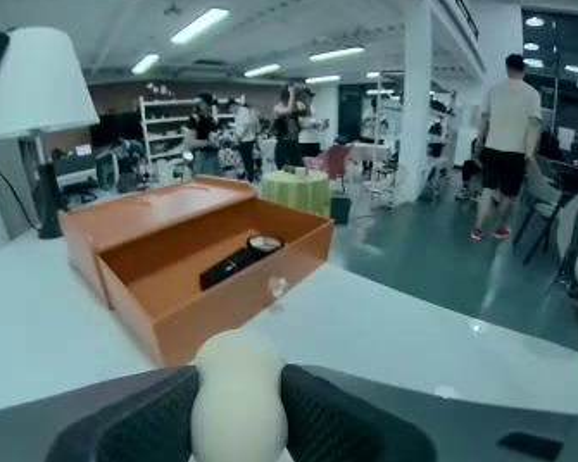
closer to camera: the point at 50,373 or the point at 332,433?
the point at 332,433
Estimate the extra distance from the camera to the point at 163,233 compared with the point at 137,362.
approx. 3.8 inches
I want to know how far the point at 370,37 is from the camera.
approx. 154.2 inches
